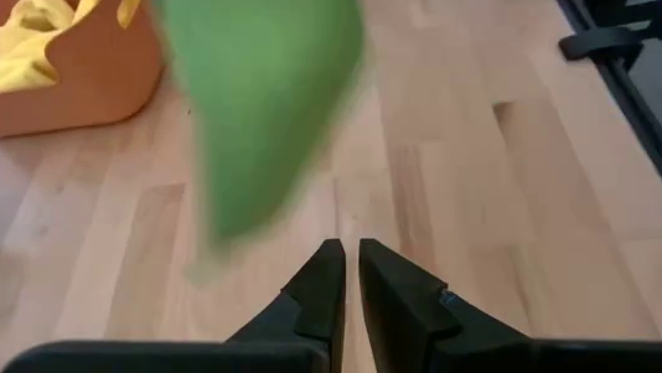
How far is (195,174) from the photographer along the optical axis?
1.231 feet

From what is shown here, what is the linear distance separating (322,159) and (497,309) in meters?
0.18

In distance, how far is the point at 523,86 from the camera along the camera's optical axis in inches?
14.09

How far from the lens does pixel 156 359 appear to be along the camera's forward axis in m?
0.03

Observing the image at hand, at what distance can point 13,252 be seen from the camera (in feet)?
1.20

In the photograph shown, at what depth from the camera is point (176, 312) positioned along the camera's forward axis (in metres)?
0.30

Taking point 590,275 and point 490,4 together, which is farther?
point 490,4

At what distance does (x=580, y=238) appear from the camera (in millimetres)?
273

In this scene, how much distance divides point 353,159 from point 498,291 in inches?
6.06

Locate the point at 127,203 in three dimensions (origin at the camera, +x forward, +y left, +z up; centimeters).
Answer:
(37.2, 19.4, -1.7)

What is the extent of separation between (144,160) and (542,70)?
38.6 cm

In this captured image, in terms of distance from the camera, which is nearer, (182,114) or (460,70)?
(460,70)

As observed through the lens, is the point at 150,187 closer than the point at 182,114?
Yes

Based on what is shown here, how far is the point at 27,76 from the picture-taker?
374mm

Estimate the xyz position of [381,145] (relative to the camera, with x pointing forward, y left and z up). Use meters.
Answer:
(0.351, -0.043, 0.035)

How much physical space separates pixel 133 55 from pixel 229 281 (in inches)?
10.64

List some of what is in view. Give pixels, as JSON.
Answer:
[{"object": "green towel", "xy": [260, 103]}]

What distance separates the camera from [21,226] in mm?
383
